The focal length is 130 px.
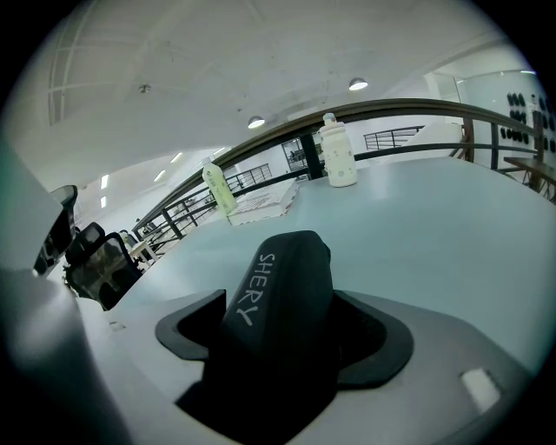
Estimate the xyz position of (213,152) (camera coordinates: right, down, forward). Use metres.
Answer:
(-3.015, -3.490, 5.412)

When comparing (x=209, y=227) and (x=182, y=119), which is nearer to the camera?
(x=209, y=227)

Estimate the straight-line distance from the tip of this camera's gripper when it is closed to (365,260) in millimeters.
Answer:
115

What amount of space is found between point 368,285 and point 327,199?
0.245 metres

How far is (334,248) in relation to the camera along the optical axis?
17.2cm

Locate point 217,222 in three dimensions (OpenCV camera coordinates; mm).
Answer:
(-249, -17, 525)

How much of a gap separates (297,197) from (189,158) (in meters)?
7.524

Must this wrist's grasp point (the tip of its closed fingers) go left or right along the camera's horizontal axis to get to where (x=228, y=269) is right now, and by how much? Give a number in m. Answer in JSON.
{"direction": "left", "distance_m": 0.076}

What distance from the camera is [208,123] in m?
3.226

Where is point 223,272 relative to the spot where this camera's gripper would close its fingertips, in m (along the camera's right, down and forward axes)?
(-0.085, 0.027, 0.106)

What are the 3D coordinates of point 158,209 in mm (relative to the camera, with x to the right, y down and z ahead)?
(-1209, -176, 1073)

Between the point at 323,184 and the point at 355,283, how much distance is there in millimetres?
382

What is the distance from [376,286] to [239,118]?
227.26 inches

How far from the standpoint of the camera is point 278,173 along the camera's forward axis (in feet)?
27.182

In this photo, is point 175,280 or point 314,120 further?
point 314,120

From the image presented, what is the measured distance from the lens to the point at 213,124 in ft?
11.132

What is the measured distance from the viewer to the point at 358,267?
0.132 metres

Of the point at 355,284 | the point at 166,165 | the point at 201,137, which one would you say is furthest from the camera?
the point at 166,165

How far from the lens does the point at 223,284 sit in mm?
185

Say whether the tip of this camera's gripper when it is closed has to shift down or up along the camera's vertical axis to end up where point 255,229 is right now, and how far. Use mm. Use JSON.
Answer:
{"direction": "up", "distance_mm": 46}

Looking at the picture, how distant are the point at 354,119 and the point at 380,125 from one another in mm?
6467

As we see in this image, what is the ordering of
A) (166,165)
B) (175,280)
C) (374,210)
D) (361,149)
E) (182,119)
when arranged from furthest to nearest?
(361,149) > (166,165) > (182,119) > (175,280) > (374,210)

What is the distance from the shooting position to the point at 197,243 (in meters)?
0.393

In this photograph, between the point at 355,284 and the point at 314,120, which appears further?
the point at 314,120

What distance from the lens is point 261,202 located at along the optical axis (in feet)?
1.161

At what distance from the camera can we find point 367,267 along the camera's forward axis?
0.415ft

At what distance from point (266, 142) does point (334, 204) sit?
1.652 feet
